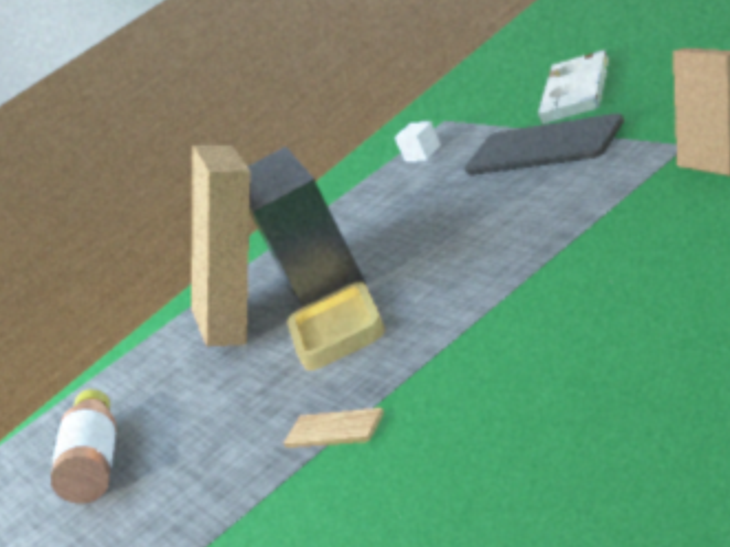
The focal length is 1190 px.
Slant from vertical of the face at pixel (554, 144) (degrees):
89
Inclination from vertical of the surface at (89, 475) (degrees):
0
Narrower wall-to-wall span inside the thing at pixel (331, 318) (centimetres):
6
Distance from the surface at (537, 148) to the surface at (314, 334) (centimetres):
29
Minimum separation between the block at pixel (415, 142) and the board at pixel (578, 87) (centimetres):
11
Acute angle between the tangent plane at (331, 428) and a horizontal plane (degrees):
2
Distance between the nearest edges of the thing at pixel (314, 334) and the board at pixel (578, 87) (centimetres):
29
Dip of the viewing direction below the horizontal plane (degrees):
26
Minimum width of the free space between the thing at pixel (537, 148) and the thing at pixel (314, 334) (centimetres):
19
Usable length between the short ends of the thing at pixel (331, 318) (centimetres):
7
